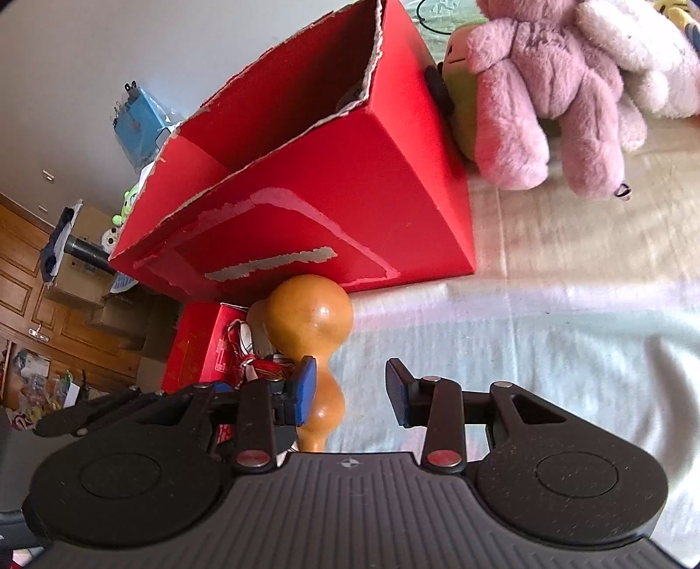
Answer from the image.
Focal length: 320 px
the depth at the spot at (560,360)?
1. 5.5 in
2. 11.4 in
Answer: 1. 5.5 in
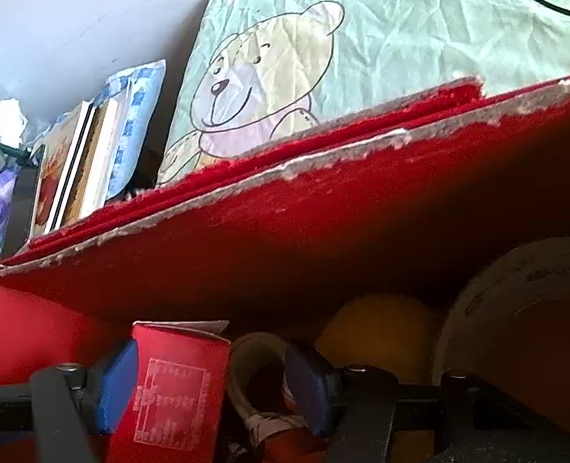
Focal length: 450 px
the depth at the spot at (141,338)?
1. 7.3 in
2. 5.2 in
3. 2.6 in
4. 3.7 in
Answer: 1. 7.3 in
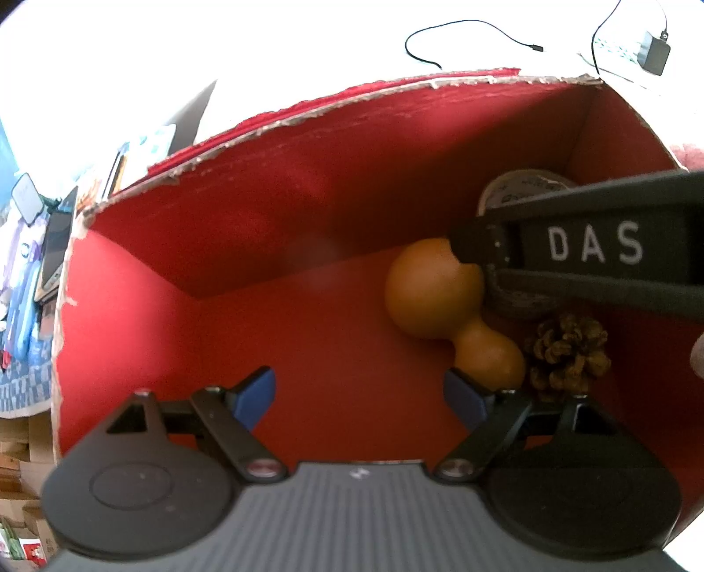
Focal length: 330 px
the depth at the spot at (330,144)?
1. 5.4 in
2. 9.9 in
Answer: 1. 5.4 in
